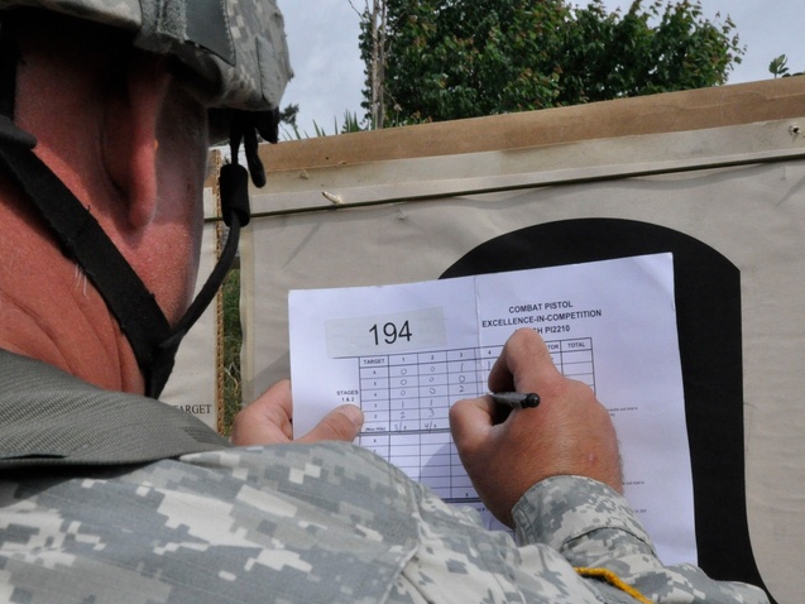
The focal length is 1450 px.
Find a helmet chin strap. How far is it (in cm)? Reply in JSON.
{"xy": [60, 209], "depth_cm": 57.4}
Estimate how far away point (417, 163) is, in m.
0.840
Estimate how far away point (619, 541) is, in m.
0.636
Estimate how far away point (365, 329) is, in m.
0.816
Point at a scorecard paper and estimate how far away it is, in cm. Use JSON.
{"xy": [463, 349], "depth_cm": 78.4}
